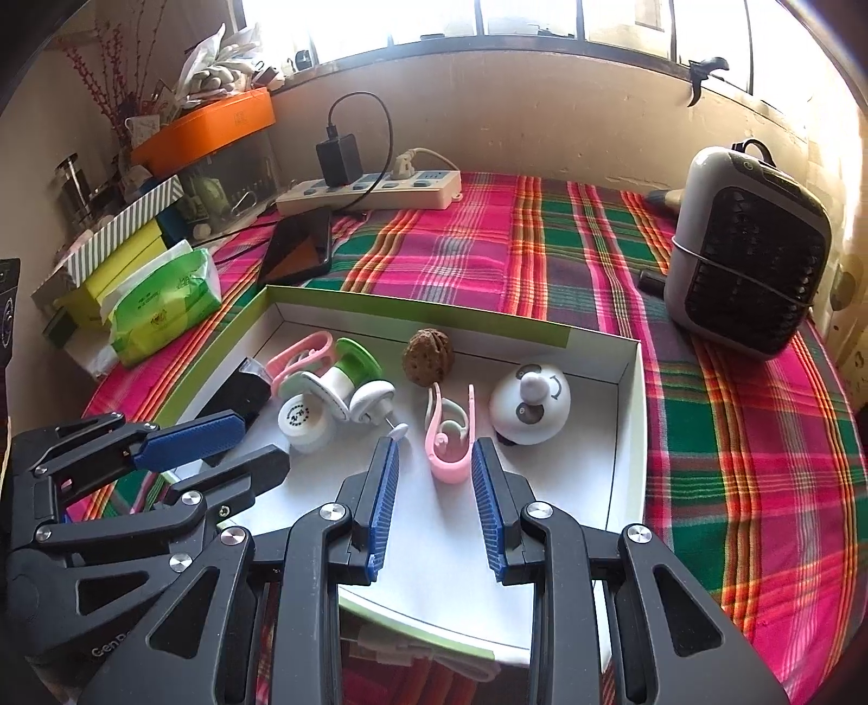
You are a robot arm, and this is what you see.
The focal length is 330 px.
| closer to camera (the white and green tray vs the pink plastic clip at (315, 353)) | The white and green tray. |
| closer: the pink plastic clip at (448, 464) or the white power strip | The pink plastic clip. |
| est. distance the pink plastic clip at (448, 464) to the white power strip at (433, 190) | 12 inches. |
